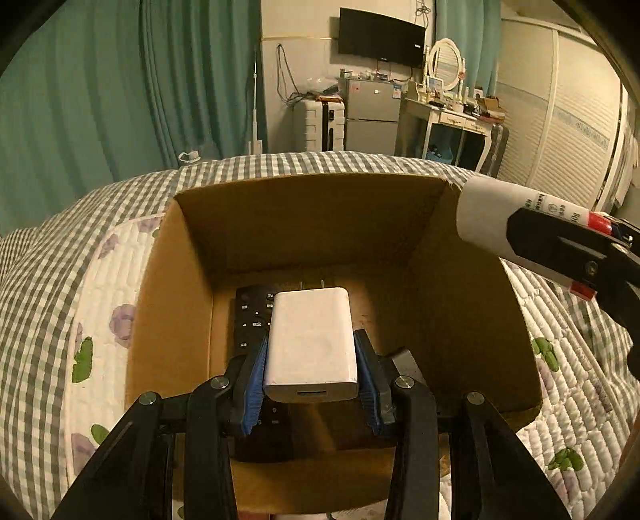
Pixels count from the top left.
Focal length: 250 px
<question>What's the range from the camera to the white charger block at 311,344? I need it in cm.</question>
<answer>10.1 cm</answer>
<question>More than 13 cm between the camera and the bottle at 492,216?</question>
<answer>no</answer>
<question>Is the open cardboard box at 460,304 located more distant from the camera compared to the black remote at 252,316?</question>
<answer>no</answer>
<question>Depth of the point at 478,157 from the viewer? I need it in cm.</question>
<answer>168.4 cm</answer>
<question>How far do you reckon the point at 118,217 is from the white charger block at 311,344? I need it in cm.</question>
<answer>34.6 cm</answer>
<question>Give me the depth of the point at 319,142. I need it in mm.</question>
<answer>1470 mm</answer>
